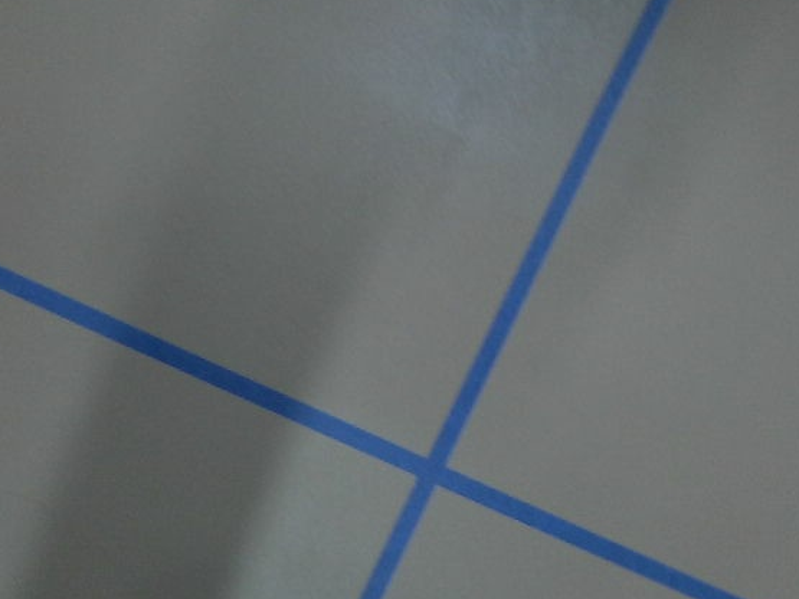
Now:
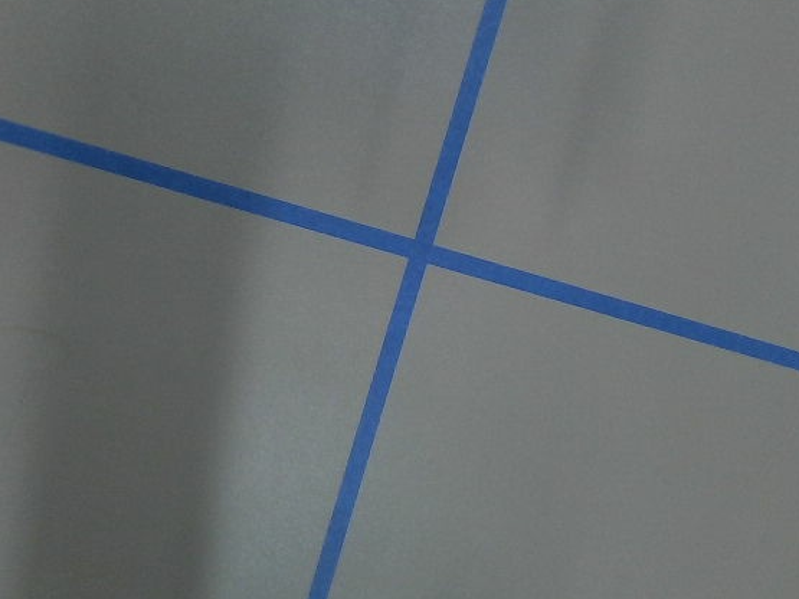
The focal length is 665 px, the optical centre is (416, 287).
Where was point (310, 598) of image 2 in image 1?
out of view
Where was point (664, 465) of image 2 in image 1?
out of view
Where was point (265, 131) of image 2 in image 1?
[296, 333]
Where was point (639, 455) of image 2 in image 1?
out of view
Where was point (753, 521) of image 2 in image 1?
out of view
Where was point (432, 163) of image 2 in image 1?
[456, 385]
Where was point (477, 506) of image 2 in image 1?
out of view
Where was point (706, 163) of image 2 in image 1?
[730, 420]
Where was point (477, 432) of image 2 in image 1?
out of view
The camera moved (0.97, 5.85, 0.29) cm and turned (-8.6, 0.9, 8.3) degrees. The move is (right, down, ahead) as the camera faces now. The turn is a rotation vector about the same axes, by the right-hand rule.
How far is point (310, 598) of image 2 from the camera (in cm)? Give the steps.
Same point in image 1: out of view, so can't triangulate
Depth: about 35.6 cm
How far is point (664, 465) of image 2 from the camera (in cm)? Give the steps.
Same point in image 1: out of view, so can't triangulate
Depth: about 36.8 cm
